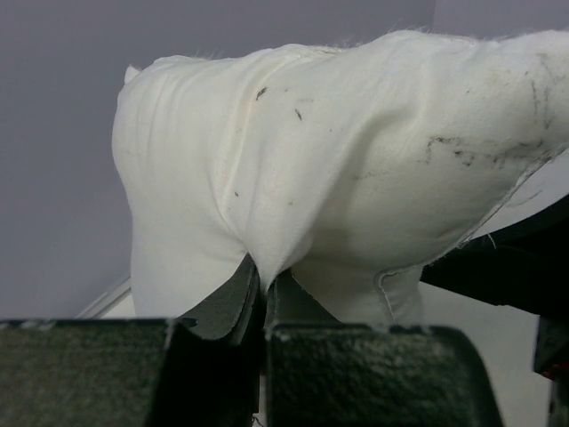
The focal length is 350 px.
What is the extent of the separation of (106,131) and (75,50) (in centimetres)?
11.7

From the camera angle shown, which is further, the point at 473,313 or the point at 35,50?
the point at 473,313

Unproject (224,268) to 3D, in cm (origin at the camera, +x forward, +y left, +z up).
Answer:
(15.0, 2.5, -2.2)

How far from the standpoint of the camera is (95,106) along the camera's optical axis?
1.568ft

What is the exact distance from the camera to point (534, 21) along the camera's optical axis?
0.66 m

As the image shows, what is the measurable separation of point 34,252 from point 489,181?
66.0 centimetres

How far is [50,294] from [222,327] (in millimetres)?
721

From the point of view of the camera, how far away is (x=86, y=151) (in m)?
0.51

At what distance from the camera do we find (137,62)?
1.559 feet

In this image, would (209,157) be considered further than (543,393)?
No

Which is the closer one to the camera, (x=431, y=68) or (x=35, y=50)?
(x=431, y=68)

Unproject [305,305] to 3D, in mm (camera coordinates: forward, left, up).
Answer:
(86, -6, -22)

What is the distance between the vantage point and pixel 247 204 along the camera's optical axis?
12.1 centimetres

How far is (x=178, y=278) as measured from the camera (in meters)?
0.17

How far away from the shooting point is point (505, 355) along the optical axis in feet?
1.70

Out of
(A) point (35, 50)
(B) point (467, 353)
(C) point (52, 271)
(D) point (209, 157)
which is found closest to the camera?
(B) point (467, 353)

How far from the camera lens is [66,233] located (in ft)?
1.90

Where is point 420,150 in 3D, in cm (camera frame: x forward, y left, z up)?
(9.7, -3.8, 1.9)

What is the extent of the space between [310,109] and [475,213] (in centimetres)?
6.2

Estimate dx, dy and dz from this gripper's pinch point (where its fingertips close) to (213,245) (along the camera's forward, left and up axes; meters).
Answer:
(0.001, 0.024, 0.005)

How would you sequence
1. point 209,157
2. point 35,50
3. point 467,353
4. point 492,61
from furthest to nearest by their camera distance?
point 35,50 → point 209,157 → point 492,61 → point 467,353

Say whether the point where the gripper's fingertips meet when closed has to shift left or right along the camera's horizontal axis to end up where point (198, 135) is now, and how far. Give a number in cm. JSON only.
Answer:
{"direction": "left", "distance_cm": 2.9}

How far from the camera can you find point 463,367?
31 mm

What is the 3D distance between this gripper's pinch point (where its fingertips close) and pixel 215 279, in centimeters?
2.7

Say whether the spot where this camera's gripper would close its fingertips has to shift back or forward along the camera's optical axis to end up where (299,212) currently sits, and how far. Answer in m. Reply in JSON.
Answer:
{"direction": "back", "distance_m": 0.041}

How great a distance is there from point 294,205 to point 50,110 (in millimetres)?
474

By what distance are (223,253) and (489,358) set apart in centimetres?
54.1
